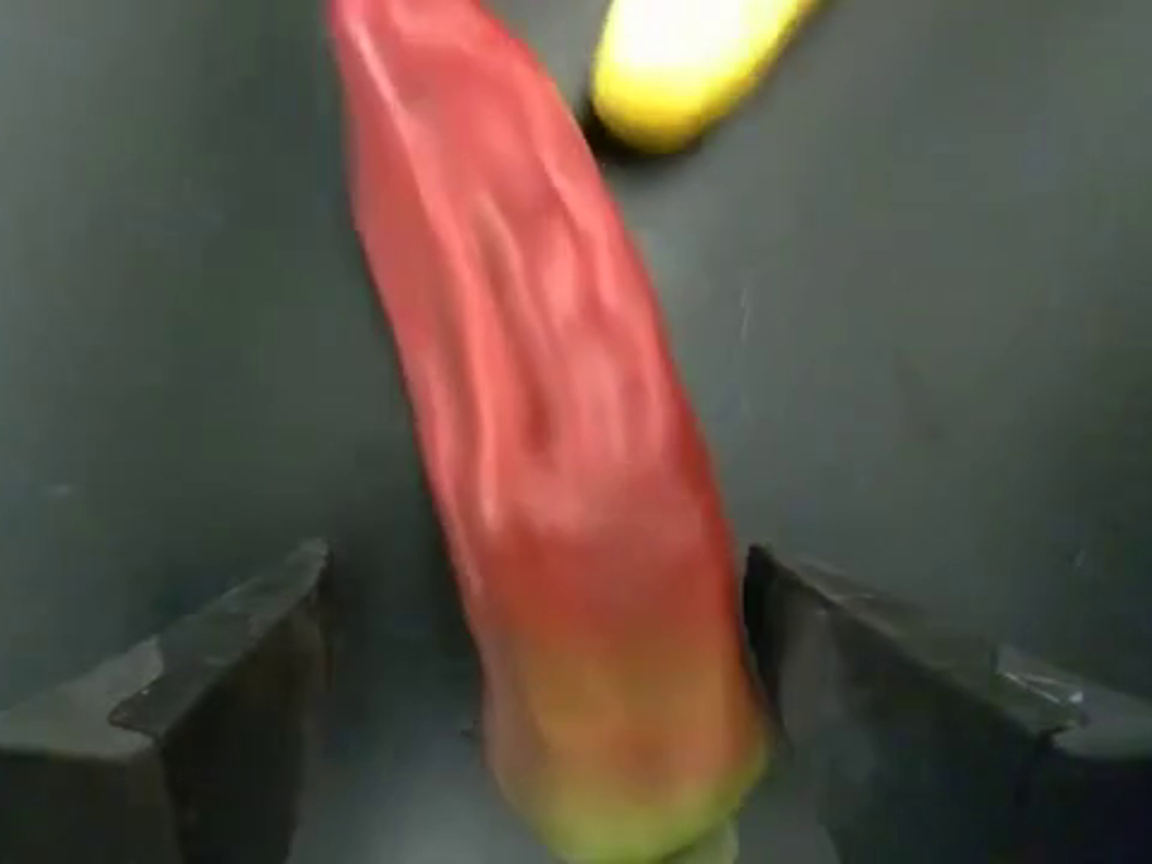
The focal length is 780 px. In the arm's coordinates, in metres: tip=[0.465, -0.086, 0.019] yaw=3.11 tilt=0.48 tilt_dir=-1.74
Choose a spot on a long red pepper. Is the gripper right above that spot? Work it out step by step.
Long red pepper: at (541, 457)
Where the gripper would land: (548, 575)
Error right in the picture ≈ -0.003 m
Error up in the picture ≈ 0.015 m
Picture right, in the arm's axes = (cos(yaw), sin(yaw)) = (cos(3.11), sin(3.11)) = (-1.000, 0.032)
Picture up, in the arm's axes = (-sin(yaw), cos(yaw)) = (-0.032, -1.000)
Move = error right × picture right + error up × picture up = -0.003 × (-1.000, 0.032) + 0.015 × (-0.032, -1.000) = (0.003, -0.015) m
New position = tip + move = (0.465, -0.086) + (0.003, -0.015) = (0.468, -0.101) m
Length of the move = √(0.003² + (-0.015)²) = 0.015 m
Lined up (within 0.02 m)? 0.015 < 0.02, so yes
